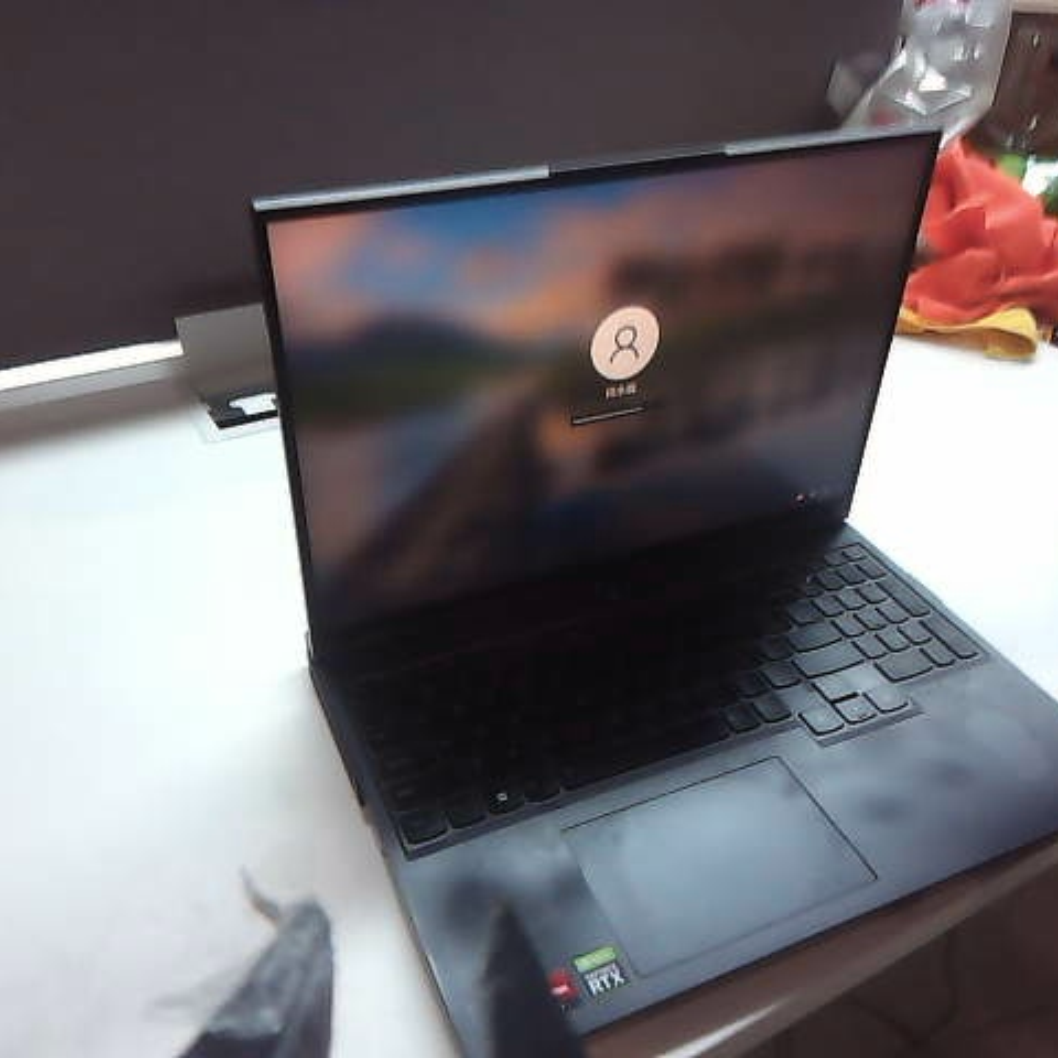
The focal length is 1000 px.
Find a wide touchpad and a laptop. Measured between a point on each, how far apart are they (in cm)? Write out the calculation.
Wide touchpad: pixel (702, 865), depth ≈ 44.6 cm
Laptop: pixel (649, 710), depth ≈ 52.0 cm
Gap in the image plane ≈ 5.7 cm
Depth gap = 52.0 - 44.6 = 7.4 cm
Distance = sqrt(gap in the image plane^2 + depth gap^2) = sqrt(5.7^2 + 7.4^2) = 9.3 cm
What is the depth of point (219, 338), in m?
0.83
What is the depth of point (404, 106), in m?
0.80
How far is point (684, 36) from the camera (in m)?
0.90
